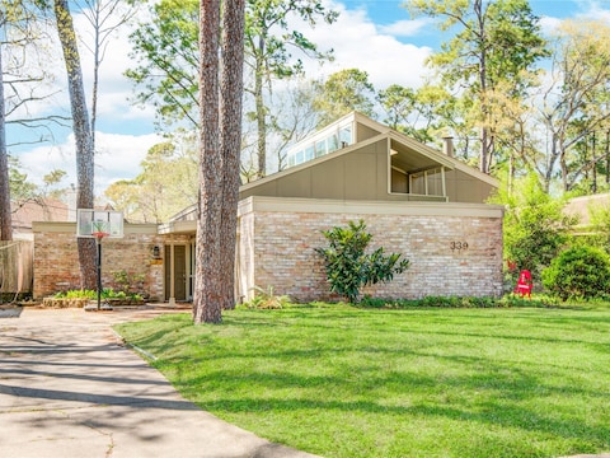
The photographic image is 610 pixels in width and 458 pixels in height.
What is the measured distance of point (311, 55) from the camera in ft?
90.2

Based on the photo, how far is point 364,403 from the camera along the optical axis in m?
5.54

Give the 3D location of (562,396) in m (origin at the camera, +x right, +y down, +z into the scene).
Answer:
(2.33, 1.51, 5.60)

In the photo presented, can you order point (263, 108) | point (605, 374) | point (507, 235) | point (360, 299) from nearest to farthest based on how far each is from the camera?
1. point (605, 374)
2. point (360, 299)
3. point (507, 235)
4. point (263, 108)

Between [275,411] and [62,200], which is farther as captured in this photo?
[62,200]

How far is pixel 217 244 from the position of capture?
10744mm

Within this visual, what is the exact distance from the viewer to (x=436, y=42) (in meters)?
30.9

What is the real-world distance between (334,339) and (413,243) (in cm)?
757

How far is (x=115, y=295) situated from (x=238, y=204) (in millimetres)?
5752

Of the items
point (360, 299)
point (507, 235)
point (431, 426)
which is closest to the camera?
point (431, 426)

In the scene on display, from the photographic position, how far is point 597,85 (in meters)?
28.6

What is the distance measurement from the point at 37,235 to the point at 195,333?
1177 cm

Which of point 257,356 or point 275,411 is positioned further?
point 257,356

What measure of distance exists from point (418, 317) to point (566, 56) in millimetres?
21291

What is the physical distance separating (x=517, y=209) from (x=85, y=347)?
12958 millimetres

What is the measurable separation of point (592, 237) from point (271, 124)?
15.6 metres

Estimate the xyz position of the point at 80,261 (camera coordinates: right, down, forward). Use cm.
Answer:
(-644, 93, 1852)

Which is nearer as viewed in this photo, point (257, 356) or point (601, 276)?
point (257, 356)

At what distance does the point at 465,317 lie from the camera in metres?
11.3

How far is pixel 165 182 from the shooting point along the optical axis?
37.5 metres

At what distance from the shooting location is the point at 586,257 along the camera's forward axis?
1548 centimetres

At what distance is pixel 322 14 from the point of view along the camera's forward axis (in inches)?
1025

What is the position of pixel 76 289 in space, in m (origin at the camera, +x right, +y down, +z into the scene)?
(-6.85, 1.82, 19.36)
